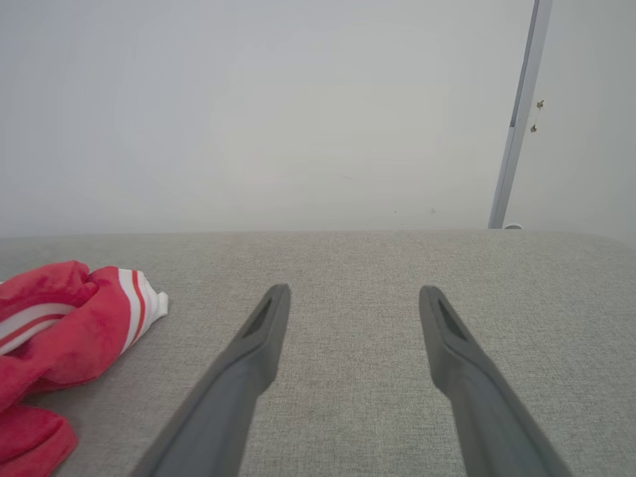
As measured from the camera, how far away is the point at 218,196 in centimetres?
55.9

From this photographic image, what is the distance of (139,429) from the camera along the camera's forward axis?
188mm

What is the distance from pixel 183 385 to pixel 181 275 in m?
0.128

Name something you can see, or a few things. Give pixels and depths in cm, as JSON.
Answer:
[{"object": "pale wall", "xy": [258, 100], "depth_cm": 48.1}, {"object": "upright strip", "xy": [517, 112], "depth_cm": 47.2}]

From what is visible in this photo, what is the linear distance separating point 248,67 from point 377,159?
227mm

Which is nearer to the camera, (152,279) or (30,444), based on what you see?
(30,444)

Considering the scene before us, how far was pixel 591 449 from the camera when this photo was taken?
15.2 cm

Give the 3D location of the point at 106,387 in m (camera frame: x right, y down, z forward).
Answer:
(-0.131, 0.093, 0.213)

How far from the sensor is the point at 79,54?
46.3 centimetres

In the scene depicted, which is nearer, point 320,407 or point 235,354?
point 235,354

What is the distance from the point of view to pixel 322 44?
17.34 inches

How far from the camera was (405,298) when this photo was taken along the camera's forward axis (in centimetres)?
26.4

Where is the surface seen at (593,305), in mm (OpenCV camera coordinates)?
(226, 55, 246)

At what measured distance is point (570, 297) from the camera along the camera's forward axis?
0.256 metres

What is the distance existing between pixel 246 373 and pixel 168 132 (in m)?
0.515

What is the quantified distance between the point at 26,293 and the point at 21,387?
54mm

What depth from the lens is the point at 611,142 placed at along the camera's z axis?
1.612 feet

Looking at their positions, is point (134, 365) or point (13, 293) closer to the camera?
point (13, 293)
